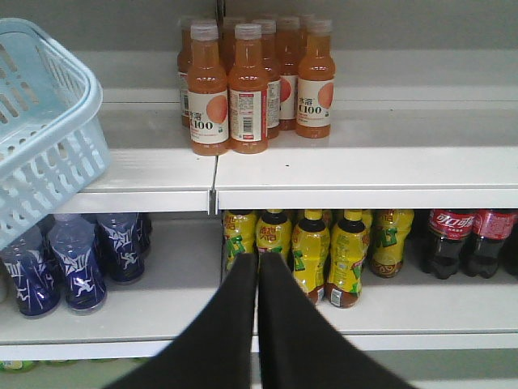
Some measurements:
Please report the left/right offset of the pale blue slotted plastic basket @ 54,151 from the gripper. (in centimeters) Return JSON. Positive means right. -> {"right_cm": -23.4}
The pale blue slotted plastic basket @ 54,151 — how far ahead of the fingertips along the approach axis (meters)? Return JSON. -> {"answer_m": 0.355}
